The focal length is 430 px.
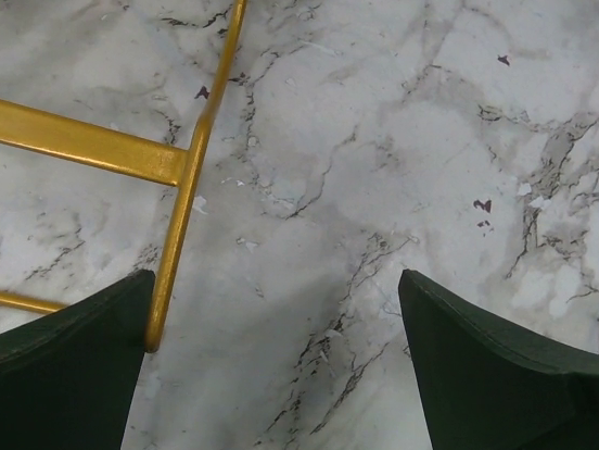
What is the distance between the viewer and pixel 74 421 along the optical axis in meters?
0.093

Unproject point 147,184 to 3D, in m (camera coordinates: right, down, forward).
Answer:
(-0.060, -0.016, 0.167)

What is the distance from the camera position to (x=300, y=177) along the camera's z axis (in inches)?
7.19

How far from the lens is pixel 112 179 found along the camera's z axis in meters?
0.164

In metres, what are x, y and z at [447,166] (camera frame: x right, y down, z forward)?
(0.070, -0.027, 0.201)

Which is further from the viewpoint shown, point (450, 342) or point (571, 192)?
point (571, 192)

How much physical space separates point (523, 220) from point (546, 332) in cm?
5.4

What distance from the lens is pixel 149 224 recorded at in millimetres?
165

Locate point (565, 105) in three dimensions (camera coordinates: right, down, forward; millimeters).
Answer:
(141, -63, 223)

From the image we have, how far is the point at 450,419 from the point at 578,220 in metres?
0.161

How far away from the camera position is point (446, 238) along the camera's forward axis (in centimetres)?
19.5

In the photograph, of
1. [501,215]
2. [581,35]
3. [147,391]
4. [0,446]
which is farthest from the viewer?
[581,35]

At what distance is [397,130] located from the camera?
19.7 cm

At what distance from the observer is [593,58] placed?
233mm

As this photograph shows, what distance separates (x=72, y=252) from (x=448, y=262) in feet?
0.515

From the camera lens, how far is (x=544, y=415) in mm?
64

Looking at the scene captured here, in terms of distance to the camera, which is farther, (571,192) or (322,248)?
(571,192)

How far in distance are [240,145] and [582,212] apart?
17.5cm

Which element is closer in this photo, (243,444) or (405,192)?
(243,444)

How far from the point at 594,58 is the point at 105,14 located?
0.249 m

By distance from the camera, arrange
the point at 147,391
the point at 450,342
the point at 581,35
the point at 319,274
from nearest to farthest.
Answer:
the point at 450,342 < the point at 147,391 < the point at 319,274 < the point at 581,35

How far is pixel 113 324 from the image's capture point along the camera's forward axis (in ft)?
0.371

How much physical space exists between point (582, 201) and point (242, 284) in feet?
0.582
